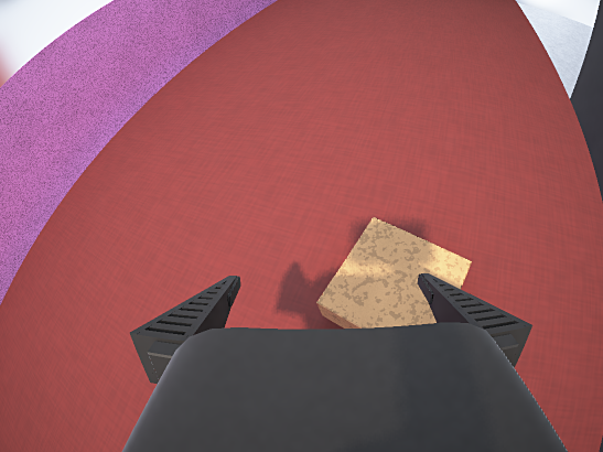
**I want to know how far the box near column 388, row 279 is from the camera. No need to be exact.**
0.18 metres

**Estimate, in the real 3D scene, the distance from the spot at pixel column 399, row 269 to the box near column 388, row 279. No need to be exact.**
0.01 metres

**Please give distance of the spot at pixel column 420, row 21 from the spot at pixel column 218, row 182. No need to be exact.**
0.49 metres

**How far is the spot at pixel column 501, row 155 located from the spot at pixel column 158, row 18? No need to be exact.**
0.62 metres

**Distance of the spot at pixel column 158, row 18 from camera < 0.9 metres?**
yes

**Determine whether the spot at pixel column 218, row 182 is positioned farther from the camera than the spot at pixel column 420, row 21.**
no

